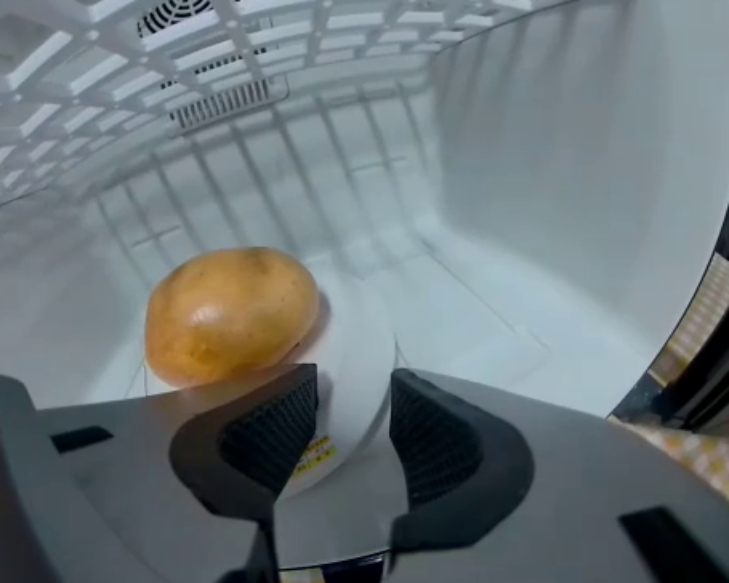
The range from the camera to the point at 547,184 is 11.6 cm.
The distance between the camera and the point at 265,282 comes out to 10.4 cm.
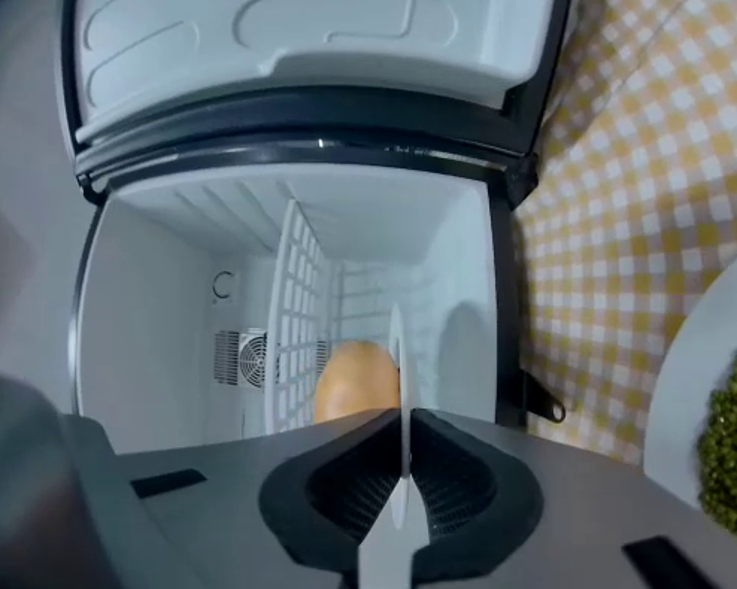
The range from the camera to the orange food at 352,382 is 12.8 cm.
The distance between the camera and the point at 484,158 comes out to 14.7 cm.
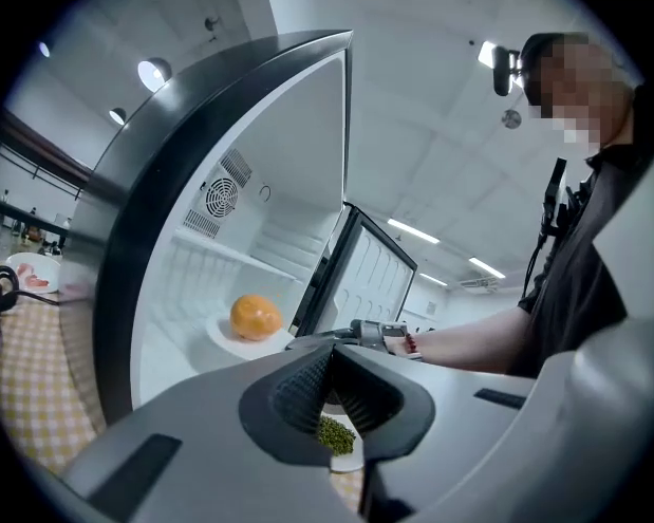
The range from the camera to the point at 356,303 is 49.2 cm.
The distance between the camera and the point at 335,226 comes out to 44.7 cm.
